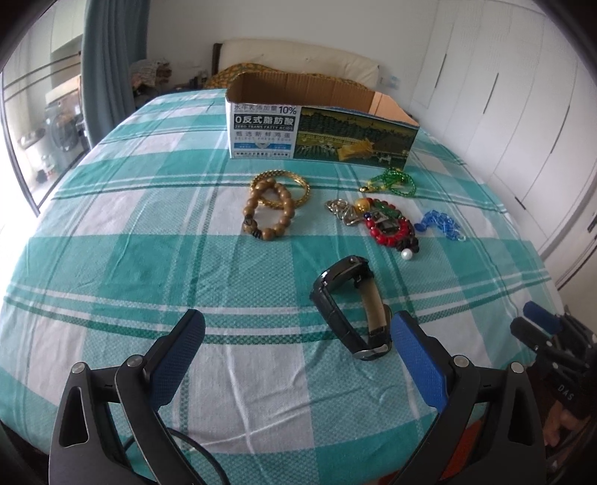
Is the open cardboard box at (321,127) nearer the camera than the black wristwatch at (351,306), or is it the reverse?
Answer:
The black wristwatch
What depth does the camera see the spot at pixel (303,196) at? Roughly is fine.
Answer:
242mm
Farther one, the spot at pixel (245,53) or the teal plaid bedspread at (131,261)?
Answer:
The spot at pixel (245,53)
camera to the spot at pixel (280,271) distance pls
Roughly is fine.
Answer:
182mm
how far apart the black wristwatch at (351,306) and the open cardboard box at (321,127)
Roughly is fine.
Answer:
223mm
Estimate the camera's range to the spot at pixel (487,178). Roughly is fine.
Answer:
1455mm
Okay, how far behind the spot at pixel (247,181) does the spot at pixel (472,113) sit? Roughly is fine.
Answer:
1178mm
